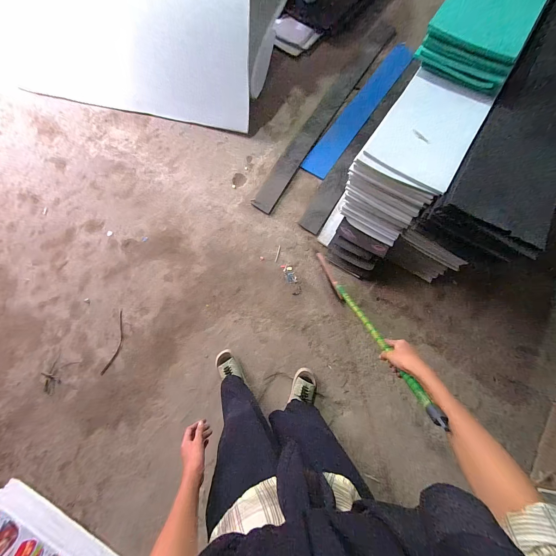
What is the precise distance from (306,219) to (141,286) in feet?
3.04

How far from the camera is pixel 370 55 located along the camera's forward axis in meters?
1.57

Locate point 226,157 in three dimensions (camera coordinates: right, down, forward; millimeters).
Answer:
(-302, -704, 1401)

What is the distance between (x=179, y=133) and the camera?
1450mm

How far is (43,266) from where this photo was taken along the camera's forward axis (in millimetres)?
1246

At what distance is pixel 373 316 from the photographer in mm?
1220

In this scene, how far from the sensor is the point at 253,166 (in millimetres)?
1387

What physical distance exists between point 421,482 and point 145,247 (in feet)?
5.49

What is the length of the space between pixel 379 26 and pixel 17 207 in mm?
2490

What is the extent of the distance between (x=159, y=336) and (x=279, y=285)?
0.64 m

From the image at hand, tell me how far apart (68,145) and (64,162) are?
4.22 inches

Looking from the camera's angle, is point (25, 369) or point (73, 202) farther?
point (73, 202)

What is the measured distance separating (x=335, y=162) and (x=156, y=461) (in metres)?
1.71

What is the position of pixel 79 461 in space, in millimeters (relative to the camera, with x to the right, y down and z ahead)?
(-855, 792, 1034)

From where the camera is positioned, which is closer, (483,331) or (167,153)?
(483,331)

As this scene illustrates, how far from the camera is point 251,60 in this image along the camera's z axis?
1199mm

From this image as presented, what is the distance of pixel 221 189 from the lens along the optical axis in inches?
53.16

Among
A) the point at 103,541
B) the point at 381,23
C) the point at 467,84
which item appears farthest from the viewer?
the point at 381,23

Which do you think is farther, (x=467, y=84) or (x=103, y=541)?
(x=103, y=541)

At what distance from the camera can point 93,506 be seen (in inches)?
39.28

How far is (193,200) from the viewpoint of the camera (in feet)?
4.41

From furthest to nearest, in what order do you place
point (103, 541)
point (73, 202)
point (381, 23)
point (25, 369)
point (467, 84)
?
1. point (381, 23)
2. point (73, 202)
3. point (25, 369)
4. point (103, 541)
5. point (467, 84)

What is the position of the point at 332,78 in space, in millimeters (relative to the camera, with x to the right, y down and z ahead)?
(352, -1285, 1546)
